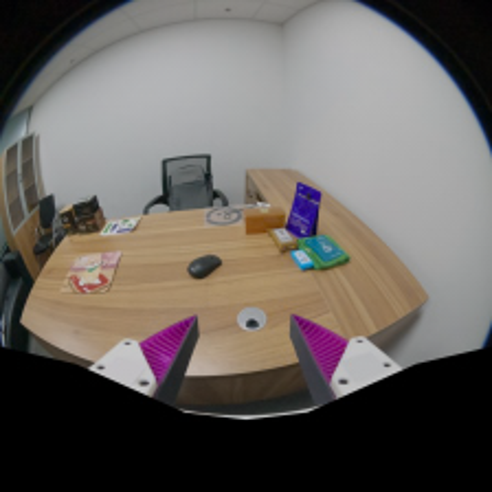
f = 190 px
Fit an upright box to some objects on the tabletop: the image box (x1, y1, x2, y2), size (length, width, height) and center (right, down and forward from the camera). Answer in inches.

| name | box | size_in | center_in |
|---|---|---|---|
| black computer mouse | [187, 255, 222, 279] | [3.9, 2.1, 1.2] | [-4.8, 2.5, 21.9] |

